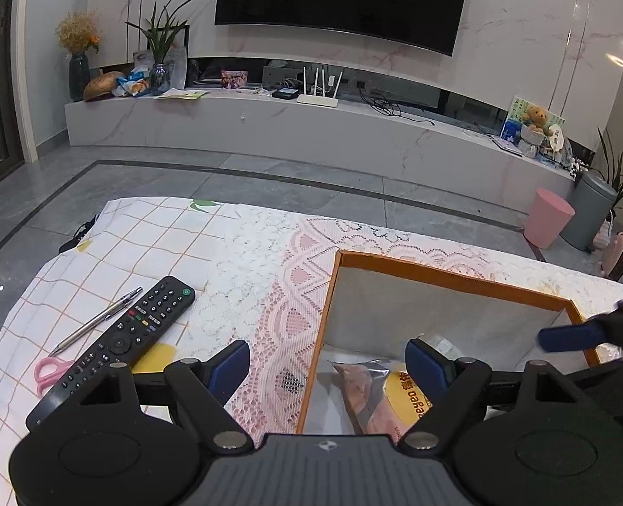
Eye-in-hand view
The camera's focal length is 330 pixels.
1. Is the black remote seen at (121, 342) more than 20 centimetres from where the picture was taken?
yes
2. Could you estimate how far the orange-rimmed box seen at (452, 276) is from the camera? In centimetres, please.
Approximately 22.4 centimetres.
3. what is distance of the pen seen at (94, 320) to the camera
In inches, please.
Around 11.0 inches.
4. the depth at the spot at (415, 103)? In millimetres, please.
1583 millimetres, roughly.
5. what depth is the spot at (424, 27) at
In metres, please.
I'd say 1.214 metres.
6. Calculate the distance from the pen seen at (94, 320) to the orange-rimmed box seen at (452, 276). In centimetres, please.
Looks like 33.7 centimetres.
